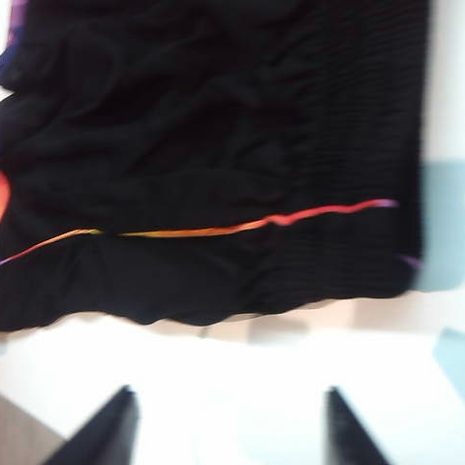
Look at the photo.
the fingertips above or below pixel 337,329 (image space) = below
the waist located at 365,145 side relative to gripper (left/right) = right
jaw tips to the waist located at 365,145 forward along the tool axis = 7 cm
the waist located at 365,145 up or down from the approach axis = up
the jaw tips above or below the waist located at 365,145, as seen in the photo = below
